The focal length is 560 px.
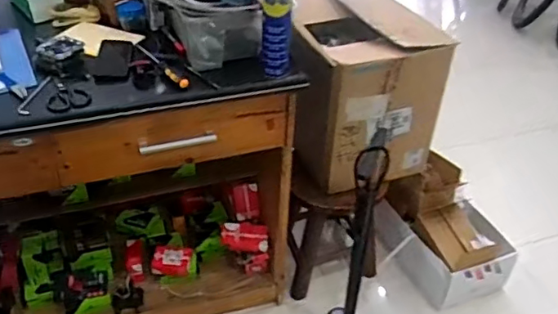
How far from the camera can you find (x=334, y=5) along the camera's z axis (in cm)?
184.1

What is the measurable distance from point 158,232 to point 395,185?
819 millimetres

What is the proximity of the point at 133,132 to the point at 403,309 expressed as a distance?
1.07 metres

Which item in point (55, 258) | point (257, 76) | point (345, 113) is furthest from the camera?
point (55, 258)

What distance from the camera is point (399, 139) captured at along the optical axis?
1.74m

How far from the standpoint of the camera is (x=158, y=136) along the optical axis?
1301 mm

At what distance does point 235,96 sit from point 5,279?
89.0 centimetres

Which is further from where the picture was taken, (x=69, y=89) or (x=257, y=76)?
(x=257, y=76)

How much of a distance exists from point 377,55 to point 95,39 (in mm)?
734

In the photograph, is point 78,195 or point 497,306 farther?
point 497,306

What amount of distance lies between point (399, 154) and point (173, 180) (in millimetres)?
716

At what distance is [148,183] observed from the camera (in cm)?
176.1

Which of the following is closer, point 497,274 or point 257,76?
point 257,76

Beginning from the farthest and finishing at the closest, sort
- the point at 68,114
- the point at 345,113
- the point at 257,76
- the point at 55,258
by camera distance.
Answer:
the point at 55,258, the point at 345,113, the point at 257,76, the point at 68,114

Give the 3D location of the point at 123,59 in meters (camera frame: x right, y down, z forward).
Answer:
(-0.389, -0.244, 1.374)

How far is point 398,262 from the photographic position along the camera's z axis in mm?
1918

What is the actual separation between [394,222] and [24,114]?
4.298 ft

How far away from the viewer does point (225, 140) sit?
4.420 ft

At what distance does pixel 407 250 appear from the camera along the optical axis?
1876mm

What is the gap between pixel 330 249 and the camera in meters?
2.02

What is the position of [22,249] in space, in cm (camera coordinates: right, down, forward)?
(-77.1, 27.9, 163.5)

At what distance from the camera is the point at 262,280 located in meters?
1.78

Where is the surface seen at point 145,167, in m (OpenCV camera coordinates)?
(-0.330, 0.025, 1.354)
